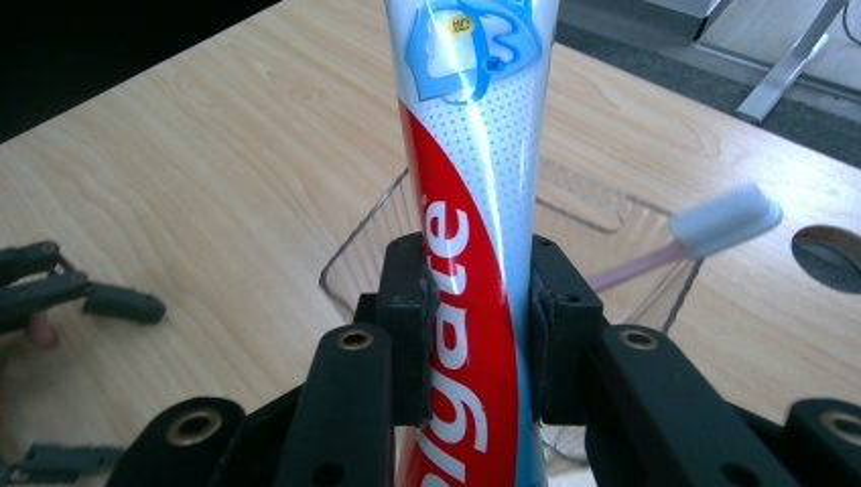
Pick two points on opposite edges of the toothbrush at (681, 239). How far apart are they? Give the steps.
True span ≈ 1.4 cm
Opposite edges: (672, 218), (689, 257)
Apparent span = √((689 − 672)² + (257 − 218)²) = 43 px
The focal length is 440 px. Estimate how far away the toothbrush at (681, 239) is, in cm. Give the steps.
Depth = focal length × true span ÷ apparent span = 440 × 1.4 ÷ 43 = 14.3 cm
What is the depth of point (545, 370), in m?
0.077
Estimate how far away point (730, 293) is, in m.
0.260
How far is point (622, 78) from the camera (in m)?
0.375
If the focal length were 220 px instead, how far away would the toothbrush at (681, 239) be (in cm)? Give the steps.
Depth = focal length × true span ÷ apparent span = 220 × 1.4 ÷ 43 = 7.2 cm
